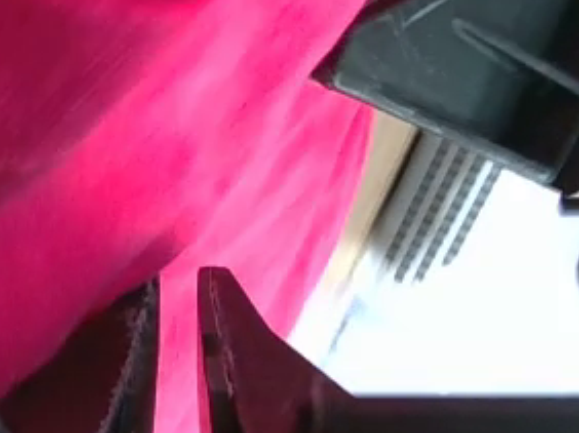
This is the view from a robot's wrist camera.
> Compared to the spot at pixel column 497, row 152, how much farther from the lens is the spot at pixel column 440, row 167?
423mm.
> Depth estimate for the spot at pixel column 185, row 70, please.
115mm.
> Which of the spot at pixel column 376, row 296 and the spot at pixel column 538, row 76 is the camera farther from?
The spot at pixel column 376, row 296.
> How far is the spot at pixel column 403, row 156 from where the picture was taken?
593mm.
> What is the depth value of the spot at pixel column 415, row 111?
171mm.
